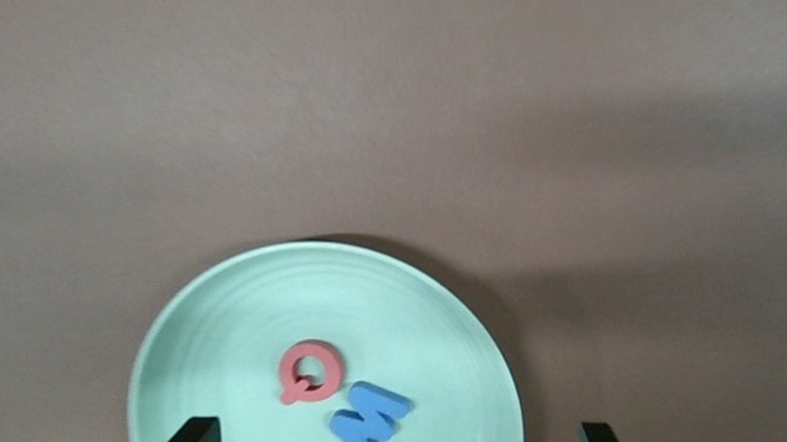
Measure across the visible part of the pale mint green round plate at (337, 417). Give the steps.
Physical span ≈ 19.8 cm
Edge pixels: (128, 417), (520, 417)
Apparent span = 520 - 128 = 392 px
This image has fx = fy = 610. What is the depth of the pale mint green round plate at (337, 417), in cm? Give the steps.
Depth = focal length · physical span / apparent span = 610 · 19.8 / 392 = 30.8 cm
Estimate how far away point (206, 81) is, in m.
0.30
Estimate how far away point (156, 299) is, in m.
0.32
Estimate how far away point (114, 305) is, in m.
0.32
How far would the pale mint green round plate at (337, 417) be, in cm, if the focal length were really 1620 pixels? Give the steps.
Depth = focal length · physical span / apparent span = 1620 · 19.8 / 392 = 81.8 cm
